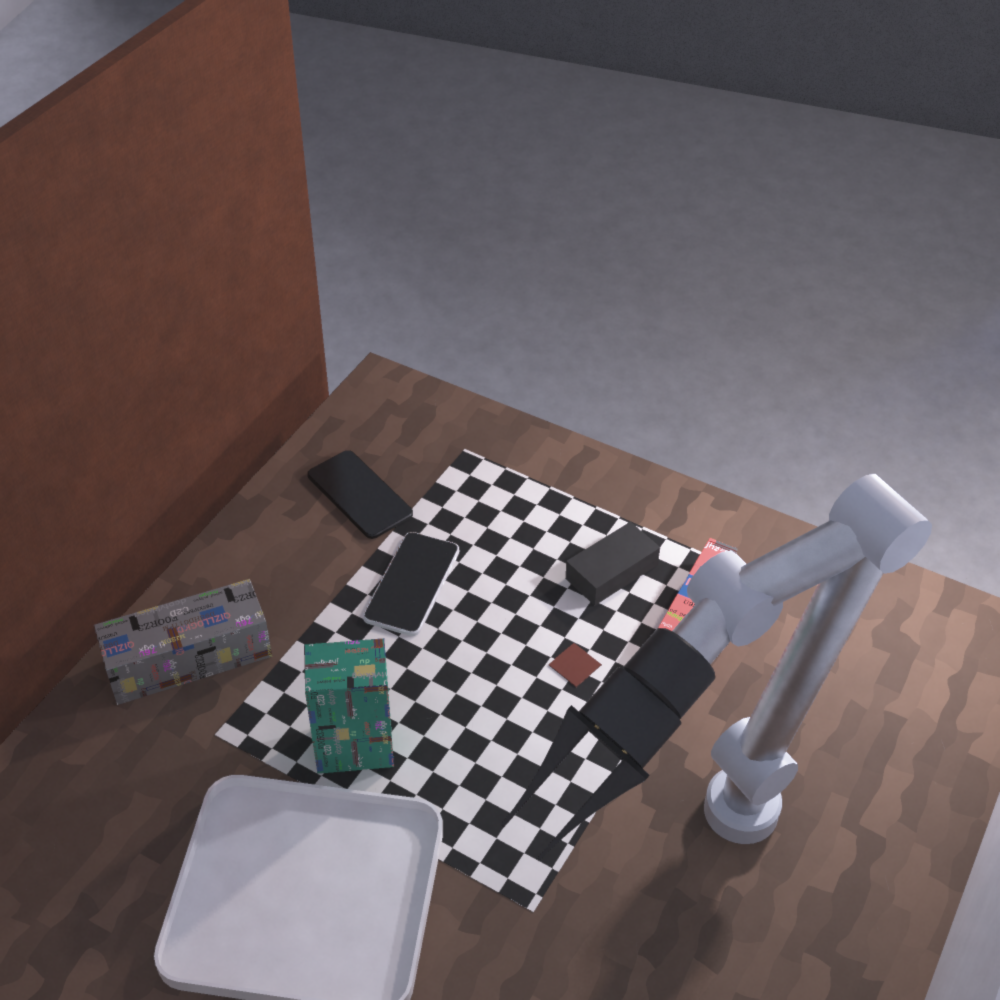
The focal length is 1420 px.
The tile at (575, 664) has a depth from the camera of 1.72 metres.
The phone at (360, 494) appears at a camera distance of 1.90 metres.
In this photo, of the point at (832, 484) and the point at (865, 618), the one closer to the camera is the point at (865, 618).
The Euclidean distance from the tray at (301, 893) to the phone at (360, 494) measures 0.58 metres.
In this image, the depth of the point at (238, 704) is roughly 1.68 metres.
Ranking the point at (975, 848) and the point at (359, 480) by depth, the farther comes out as the point at (359, 480).
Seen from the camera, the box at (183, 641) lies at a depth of 1.65 metres.
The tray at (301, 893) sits 1.51 metres from the camera.
